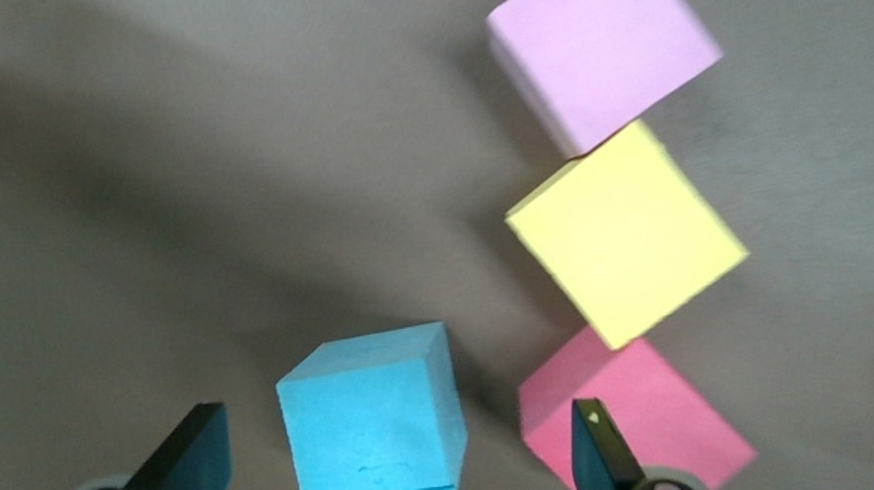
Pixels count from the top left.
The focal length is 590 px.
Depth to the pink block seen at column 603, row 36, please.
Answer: About 21 centimeters.
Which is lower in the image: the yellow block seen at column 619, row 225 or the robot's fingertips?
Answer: In the image, the robot's fingertips appear lower than the yellow block seen at column 619, row 225.
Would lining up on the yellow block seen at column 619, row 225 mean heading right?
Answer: yes
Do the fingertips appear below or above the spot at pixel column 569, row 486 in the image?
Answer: The fingertips appear above the spot at pixel column 569, row 486 in the image.
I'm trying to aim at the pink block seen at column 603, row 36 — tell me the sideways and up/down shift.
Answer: Roughly 7 centimeters to the right and 11 centimeters up.
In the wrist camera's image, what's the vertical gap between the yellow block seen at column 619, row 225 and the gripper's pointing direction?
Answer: Roughly 4 centimeters up.
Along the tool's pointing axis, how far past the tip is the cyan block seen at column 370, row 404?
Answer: I'd say 5 centimeters.
